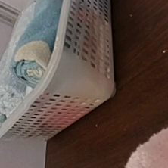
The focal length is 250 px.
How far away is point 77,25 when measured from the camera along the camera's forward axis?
0.960 ft

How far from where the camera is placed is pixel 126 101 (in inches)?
11.53

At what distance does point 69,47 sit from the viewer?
265 millimetres

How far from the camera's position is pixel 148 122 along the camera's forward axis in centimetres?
24.9

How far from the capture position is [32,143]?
1.544ft

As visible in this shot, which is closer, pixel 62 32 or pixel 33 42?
pixel 62 32

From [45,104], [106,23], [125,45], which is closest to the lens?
[45,104]

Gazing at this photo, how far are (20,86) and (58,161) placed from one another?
140 millimetres

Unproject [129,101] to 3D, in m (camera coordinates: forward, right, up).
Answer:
(0.288, 0.052, -0.020)

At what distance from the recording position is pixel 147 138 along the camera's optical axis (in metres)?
0.24

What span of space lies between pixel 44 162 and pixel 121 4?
293mm

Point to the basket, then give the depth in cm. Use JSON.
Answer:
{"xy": [84, 83], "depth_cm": 27.9}

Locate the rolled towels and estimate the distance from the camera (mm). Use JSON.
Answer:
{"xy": [49, 15], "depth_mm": 294}

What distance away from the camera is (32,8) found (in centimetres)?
37.7

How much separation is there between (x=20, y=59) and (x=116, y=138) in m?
0.14

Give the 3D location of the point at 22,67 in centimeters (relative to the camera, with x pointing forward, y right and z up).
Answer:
(27.1, -6.7, 1.7)

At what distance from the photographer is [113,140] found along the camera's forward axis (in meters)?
0.29

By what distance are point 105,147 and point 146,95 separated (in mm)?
81

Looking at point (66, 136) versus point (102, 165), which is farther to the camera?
point (66, 136)
